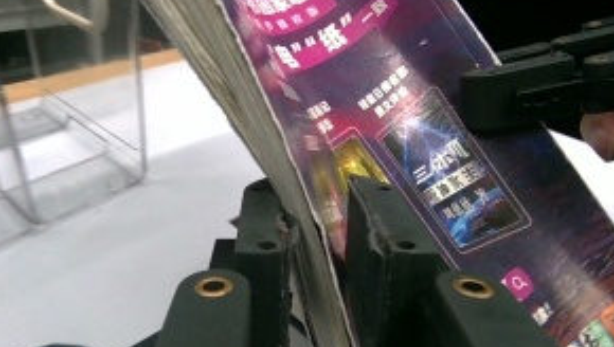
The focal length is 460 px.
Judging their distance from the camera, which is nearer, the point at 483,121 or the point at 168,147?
the point at 483,121

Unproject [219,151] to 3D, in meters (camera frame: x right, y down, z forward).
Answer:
(-0.099, -0.025, 0.509)

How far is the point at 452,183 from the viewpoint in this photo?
195 millimetres

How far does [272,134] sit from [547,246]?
0.146 metres

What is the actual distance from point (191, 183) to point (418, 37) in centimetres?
27.2

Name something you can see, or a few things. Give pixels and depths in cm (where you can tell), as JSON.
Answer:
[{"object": "clear acrylic holder", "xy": [22, 115]}, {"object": "bench", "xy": [85, 274], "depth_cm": 26.7}, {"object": "magazine", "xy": [413, 115], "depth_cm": 19.9}]

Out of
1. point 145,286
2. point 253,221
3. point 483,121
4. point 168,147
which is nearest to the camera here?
point 253,221

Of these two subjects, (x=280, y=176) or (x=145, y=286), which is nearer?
(x=280, y=176)

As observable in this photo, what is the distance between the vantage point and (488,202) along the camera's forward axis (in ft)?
0.643

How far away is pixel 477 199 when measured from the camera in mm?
195

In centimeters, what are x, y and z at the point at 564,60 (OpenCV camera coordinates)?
(10.4, -4.6, 19.7)

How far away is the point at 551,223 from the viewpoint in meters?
0.200

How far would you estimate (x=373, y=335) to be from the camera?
8.2 cm

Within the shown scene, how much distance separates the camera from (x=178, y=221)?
1.175ft

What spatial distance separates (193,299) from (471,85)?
166 mm

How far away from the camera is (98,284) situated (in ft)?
0.868

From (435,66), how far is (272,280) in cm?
15.7

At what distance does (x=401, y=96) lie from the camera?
0.199 metres
